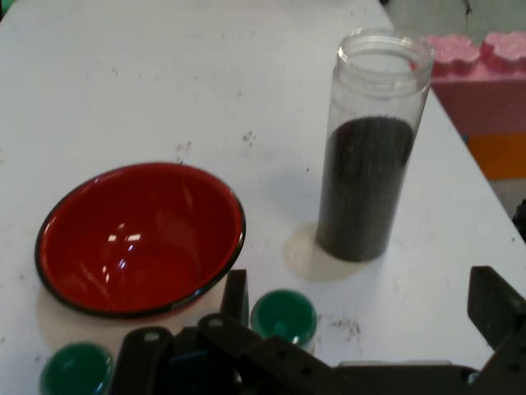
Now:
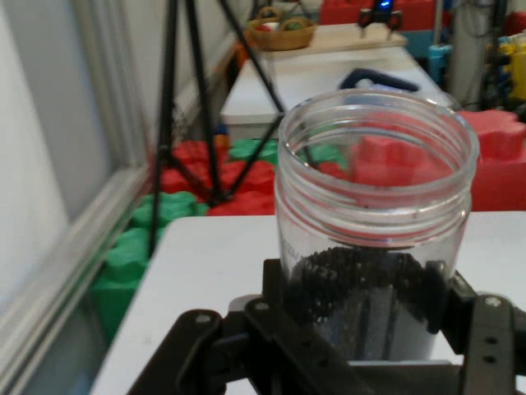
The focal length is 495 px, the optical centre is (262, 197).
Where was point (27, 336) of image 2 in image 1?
out of view
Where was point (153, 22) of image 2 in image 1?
out of view
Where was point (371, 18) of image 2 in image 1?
out of view
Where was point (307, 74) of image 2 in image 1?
out of view
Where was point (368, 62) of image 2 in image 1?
out of view
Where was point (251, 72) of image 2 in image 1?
out of view
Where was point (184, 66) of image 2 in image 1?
out of view
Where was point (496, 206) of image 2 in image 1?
out of view
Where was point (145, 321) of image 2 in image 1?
out of view
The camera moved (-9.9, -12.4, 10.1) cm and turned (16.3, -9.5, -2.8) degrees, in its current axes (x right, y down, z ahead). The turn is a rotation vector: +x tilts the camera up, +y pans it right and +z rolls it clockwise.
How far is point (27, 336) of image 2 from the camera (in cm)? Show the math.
In image 1: out of view, so can't triangulate
Estimated depth ≈ 63.3 cm
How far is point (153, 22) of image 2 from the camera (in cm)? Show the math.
In image 1: out of view, so can't triangulate
Estimated depth ≈ 136.0 cm
